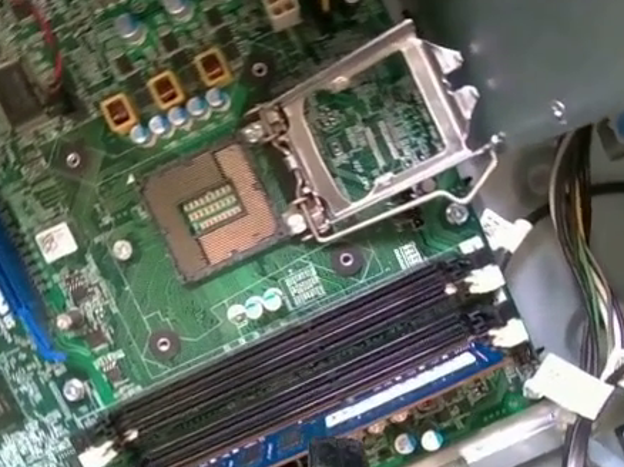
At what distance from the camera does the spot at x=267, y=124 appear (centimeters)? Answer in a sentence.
Measured from the camera, the spot at x=267, y=124 is 20.1 cm away.
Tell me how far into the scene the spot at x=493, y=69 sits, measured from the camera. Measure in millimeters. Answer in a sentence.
In camera coordinates, the spot at x=493, y=69 has a depth of 164 mm.
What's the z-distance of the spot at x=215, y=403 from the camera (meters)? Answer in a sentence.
The distance from the camera to the spot at x=215, y=403 is 0.202 m.
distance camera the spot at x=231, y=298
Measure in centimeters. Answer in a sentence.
Looking through the camera, the spot at x=231, y=298 is about 20.7 cm away.
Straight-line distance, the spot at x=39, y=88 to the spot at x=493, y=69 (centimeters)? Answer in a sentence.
A straight line from the spot at x=39, y=88 to the spot at x=493, y=69 would be 15.5 cm long.
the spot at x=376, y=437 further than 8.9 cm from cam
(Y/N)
Y
